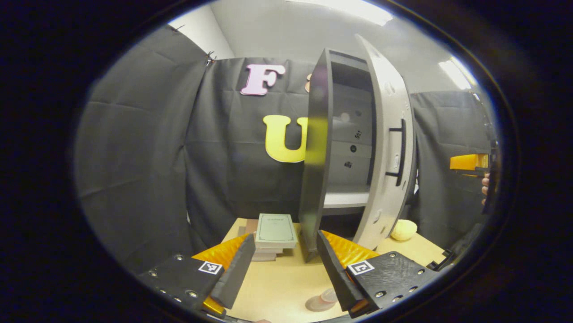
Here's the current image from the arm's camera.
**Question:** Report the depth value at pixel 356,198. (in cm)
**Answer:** around 47.7 centimeters

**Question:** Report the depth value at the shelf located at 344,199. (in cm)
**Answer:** around 47.2 centimeters

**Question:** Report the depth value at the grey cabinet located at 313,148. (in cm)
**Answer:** around 54.6 centimeters

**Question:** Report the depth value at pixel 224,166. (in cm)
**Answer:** around 82.2 centimeters

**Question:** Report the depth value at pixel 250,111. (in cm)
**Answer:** around 83.2 centimeters

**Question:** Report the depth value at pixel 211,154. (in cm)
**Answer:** around 80.2 centimeters

